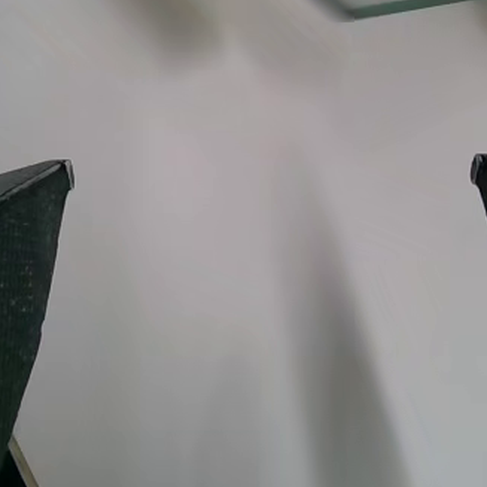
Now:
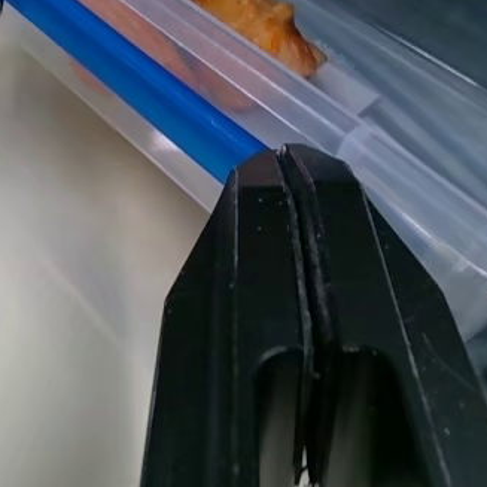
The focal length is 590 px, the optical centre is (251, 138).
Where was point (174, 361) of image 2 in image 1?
on the gripper
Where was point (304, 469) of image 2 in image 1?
on the gripper
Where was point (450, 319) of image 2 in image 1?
on the gripper
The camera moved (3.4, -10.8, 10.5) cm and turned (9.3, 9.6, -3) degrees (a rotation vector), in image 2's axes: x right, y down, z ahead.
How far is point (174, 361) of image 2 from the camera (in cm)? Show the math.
In image 1: it moves with the camera, so can't triangulate
Depth ≈ 5.7 cm
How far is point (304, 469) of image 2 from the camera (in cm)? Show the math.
In image 1: it moves with the camera, so can't triangulate
Depth ≈ 6.4 cm
